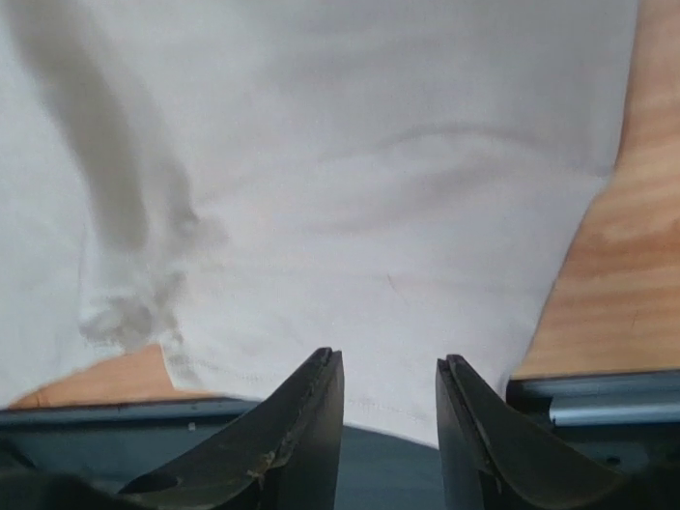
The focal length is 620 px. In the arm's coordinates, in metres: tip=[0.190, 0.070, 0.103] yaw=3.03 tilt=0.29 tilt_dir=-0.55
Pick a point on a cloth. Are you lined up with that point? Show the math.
Cloth: pixel (243, 154)
Going straight down, the gripper lands at: (457, 160)
Offset right in the image ~ -0.081 m
Offset up in the image ~ -0.008 m
Image right, in the arm's axes = (cos(yaw), sin(yaw)) = (cos(3.03), sin(3.03)) = (-0.994, 0.111)
Image up, in the arm's axes = (-sin(yaw), cos(yaw)) = (-0.111, -0.994)
Move = offset right * image right + offset up * image up = -0.081 * (-0.994, 0.111) + (-0.008) * (-0.111, -0.994) = (0.081, -0.001) m
Target = tip + move = (0.190, 0.070) + (0.081, -0.001) = (0.271, 0.069) m
Length of the move = sqrt(0.081**2 + (-0.001)**2) = 0.081 m
Lined up (within 0.02 m)? 0.081 >= 0.02, so no
